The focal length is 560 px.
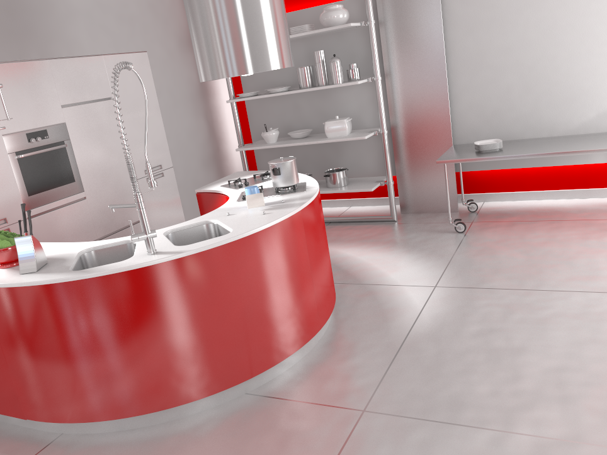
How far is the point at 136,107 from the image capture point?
539 centimetres

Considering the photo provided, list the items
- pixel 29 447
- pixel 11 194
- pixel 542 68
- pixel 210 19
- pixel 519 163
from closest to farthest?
pixel 29 447, pixel 210 19, pixel 11 194, pixel 542 68, pixel 519 163

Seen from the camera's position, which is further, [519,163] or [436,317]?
[519,163]

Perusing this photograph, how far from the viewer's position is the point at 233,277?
285 centimetres

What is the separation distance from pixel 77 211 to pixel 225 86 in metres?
2.68

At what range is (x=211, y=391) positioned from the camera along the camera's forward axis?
114 inches

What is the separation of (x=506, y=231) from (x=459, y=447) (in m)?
2.88

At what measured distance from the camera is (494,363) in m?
2.94

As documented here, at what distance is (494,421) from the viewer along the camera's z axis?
250 cm

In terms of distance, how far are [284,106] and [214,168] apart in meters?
1.10

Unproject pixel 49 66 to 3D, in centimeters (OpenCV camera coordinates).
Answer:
(-206, -131, 452)

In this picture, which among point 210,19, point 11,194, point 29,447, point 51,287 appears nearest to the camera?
point 51,287

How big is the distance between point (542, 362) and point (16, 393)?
9.01ft

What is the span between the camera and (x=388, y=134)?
576 centimetres

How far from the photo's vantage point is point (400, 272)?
4359 mm

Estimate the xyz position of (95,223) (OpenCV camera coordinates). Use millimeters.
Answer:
(-1837, -33, 4914)

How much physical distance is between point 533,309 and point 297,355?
148 cm

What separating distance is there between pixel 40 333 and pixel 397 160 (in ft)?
13.0

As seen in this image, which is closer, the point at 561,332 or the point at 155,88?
the point at 561,332

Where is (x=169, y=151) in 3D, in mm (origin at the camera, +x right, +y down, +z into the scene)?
(-1397, -785, 5791)

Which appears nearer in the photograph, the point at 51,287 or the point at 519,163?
the point at 51,287

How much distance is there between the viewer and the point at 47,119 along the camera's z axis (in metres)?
4.50

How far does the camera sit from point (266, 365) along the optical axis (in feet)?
10.0
